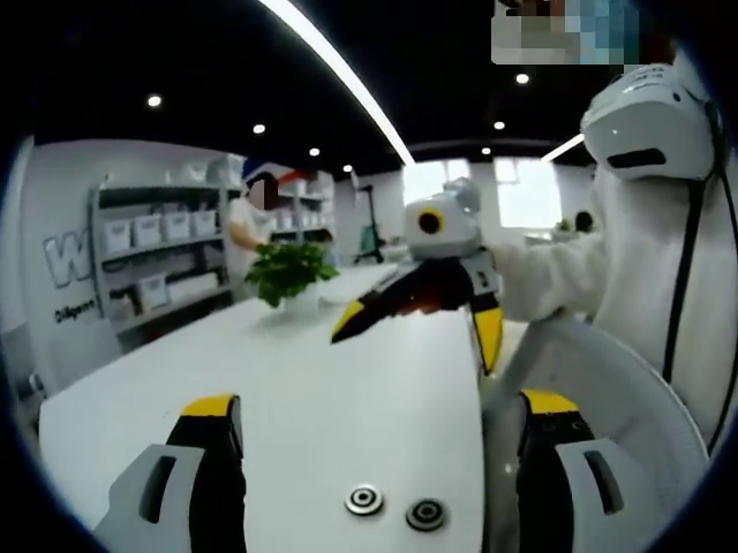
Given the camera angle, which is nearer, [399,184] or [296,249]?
[296,249]

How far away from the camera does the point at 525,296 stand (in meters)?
0.275

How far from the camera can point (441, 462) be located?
9.85 inches

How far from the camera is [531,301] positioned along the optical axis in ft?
0.894

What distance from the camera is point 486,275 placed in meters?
0.214

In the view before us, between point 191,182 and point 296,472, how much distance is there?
250.9cm

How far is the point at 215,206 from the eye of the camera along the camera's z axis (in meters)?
2.309

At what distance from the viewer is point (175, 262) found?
2013mm

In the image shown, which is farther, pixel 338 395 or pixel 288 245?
pixel 288 245

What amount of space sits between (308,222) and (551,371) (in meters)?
4.009

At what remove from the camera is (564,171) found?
3.644 metres

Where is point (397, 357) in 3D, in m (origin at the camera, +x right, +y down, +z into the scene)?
(0.051, 0.174, 0.553)

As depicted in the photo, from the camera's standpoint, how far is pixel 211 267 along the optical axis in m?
2.412

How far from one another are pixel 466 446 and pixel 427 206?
1.027 ft

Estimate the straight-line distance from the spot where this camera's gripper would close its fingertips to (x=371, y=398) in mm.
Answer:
335

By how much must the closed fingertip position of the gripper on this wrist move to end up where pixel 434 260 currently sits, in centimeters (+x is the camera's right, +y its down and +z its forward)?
(5.8, -8.2, 13.7)

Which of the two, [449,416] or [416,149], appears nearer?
[449,416]

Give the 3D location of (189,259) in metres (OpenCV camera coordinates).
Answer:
(-2.094, -0.264, 2.191)

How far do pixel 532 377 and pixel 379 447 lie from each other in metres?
0.236

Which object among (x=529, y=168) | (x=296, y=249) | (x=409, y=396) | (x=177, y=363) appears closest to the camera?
(x=409, y=396)

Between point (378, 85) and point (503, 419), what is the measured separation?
11.131 ft

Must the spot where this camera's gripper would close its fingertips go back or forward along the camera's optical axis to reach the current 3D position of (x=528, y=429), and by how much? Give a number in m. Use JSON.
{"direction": "back", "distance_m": 0.046}

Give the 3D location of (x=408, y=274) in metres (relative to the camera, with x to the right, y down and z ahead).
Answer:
(0.034, -0.009, 0.251)

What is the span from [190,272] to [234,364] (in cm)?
240.6

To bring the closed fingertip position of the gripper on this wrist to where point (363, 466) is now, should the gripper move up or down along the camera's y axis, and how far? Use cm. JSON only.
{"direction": "down", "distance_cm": 18.5}

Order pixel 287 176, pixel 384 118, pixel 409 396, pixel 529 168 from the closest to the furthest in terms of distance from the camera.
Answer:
pixel 409 396 → pixel 384 118 → pixel 287 176 → pixel 529 168

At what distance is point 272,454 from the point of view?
0.277 metres
